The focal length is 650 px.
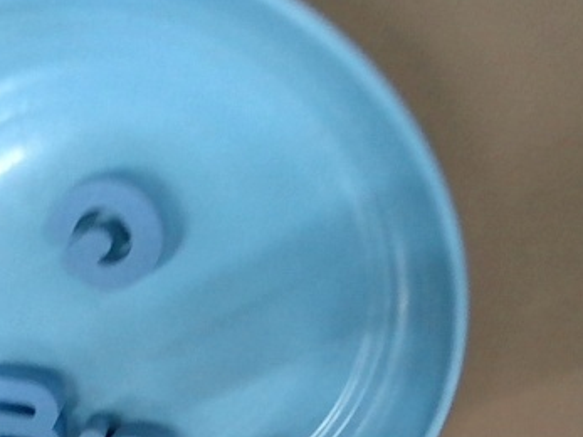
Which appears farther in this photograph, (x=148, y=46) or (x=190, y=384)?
(x=190, y=384)

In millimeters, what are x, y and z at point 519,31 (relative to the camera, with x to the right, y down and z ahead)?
(56, -46, 172)

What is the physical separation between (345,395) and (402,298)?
0.037 meters

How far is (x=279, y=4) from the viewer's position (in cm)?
14.9

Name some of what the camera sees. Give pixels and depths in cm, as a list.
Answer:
- blue plate [350,165]: 16.9 cm

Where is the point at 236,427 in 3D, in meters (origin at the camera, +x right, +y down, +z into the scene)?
(-0.017, 0.065, 0.198)

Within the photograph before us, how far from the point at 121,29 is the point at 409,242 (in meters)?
0.090

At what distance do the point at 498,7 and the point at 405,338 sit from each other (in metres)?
0.087

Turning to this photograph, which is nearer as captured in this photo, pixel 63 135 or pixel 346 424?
pixel 63 135

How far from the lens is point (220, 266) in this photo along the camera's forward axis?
0.182 m

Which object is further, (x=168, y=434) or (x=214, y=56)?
(x=168, y=434)

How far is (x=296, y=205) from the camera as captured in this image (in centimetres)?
17.7

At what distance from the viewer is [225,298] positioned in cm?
18.5

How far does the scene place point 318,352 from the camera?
19.0 centimetres

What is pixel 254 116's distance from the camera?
0.553ft

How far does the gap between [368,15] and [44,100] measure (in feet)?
0.281

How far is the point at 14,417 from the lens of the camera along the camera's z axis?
190 millimetres

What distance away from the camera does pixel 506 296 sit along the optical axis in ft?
0.635
